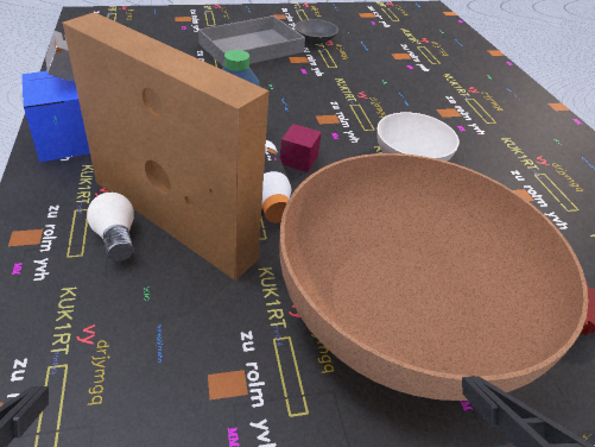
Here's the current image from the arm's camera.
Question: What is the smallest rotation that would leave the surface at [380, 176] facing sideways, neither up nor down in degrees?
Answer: 12

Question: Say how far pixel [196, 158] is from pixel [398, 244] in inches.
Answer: 9.3

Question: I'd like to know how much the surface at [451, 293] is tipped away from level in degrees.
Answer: 0

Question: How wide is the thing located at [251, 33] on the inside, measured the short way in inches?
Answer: 4.0

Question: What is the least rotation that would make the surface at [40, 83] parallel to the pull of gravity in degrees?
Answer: 90

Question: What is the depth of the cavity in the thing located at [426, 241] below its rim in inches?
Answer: 3.2

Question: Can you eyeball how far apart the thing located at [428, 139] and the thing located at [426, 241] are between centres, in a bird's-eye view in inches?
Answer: 9.4

